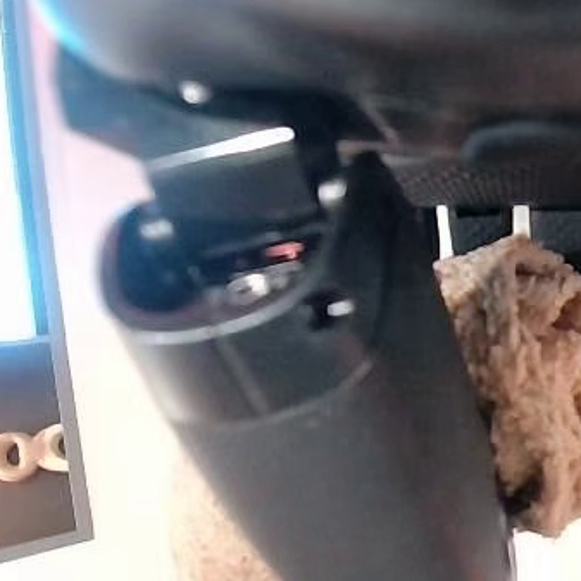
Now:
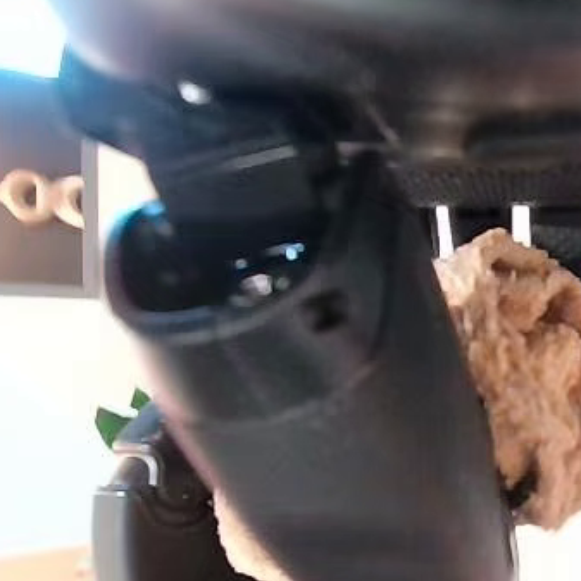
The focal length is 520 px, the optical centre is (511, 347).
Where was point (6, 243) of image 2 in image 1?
out of view
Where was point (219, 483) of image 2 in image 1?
on the gripper
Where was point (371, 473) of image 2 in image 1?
on the gripper
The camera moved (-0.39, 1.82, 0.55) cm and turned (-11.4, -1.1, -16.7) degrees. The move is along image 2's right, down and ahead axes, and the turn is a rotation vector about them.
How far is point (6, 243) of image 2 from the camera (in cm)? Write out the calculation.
In image 1: out of view, so can't triangulate
Estimated depth ≈ 117.2 cm
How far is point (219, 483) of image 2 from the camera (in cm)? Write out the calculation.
In image 1: it moves with the camera, so can't triangulate
Estimated depth ≈ 6.2 cm
